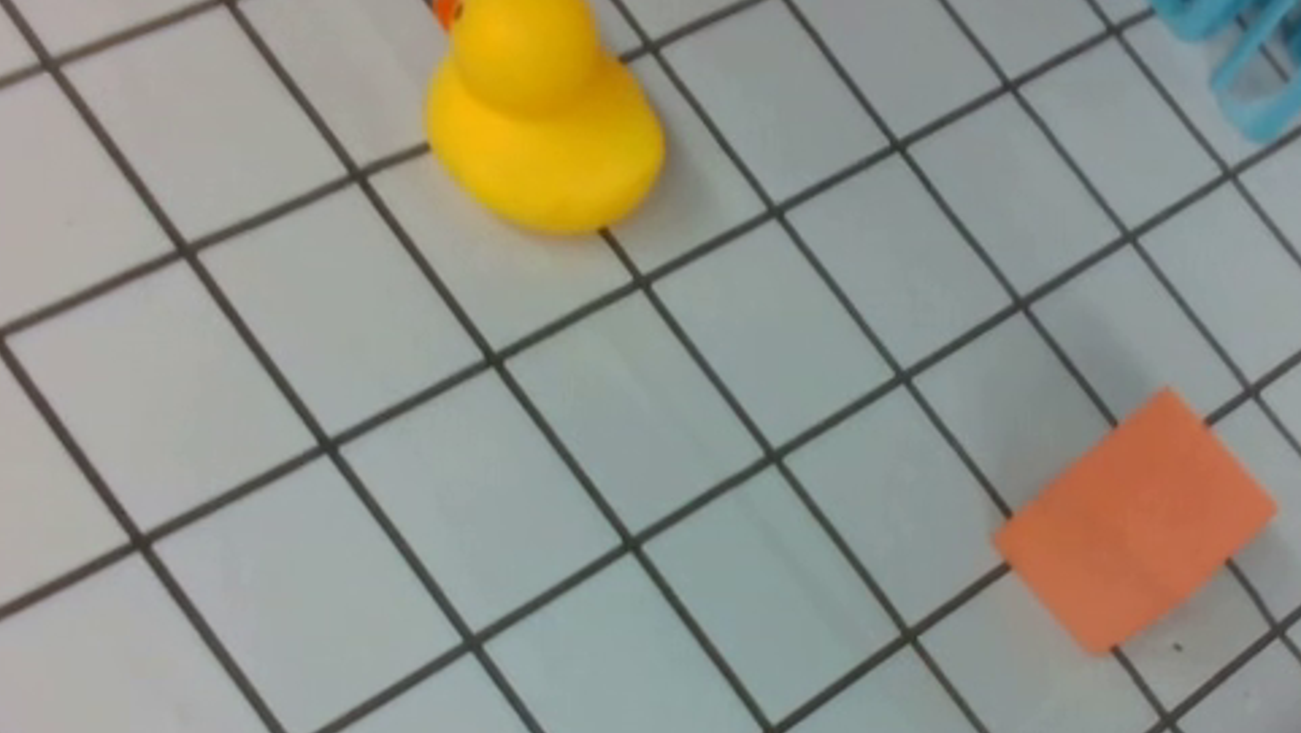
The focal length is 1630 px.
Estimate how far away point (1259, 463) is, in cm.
39.2
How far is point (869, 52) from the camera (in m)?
0.40
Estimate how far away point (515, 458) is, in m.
0.33
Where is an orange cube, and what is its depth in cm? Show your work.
Pixel: (1158, 504)
Edges: (1045, 605), (1225, 448)
Size in the image = √((1225 - 1045)² + (605 - 448)²) = 239 px
Physical size ≈ 4.9 cm
Distance = focal length · physical size / size in the image = 1630 · 4.9 / 239 = 33.4 cm
